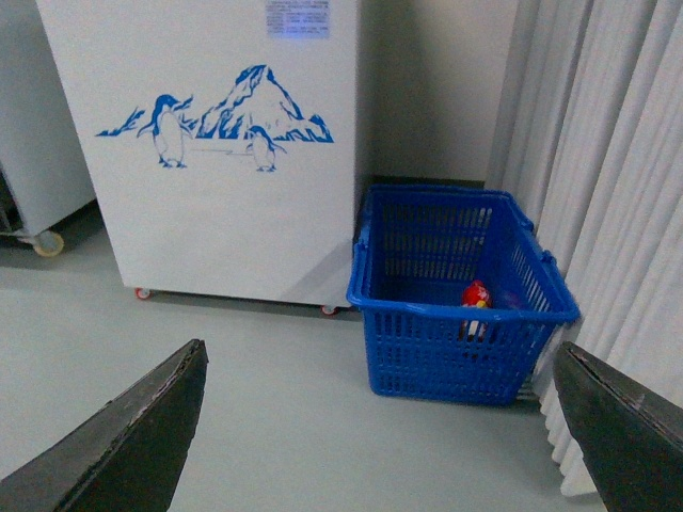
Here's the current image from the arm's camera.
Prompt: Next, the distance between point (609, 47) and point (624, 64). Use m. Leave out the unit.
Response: 0.04

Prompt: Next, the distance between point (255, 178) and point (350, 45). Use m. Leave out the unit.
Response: 0.28

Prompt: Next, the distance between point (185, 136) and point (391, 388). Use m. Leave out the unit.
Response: 0.58

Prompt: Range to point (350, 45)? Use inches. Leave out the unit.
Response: 26

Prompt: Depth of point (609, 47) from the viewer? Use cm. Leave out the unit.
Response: 53

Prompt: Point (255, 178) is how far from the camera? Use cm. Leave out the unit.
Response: 78

